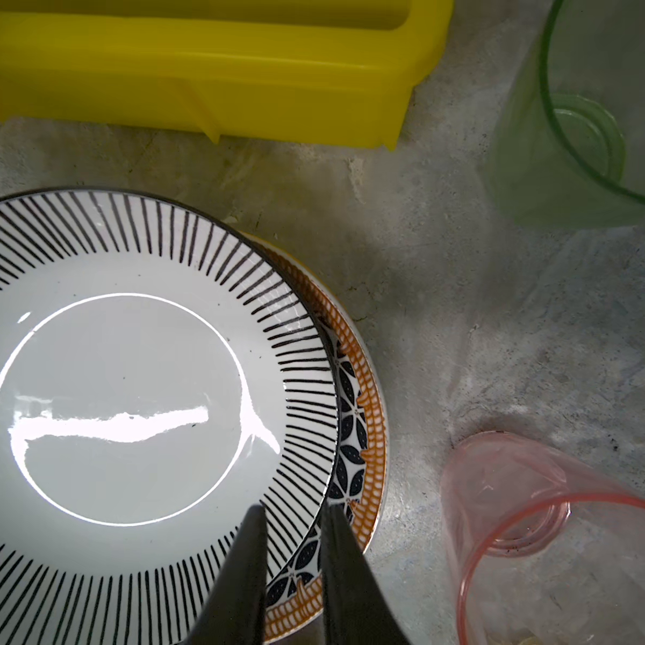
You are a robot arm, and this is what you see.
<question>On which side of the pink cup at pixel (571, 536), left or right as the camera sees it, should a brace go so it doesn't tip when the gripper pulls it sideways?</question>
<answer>Left</answer>
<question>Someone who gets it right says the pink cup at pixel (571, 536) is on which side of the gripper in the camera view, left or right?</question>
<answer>Right</answer>
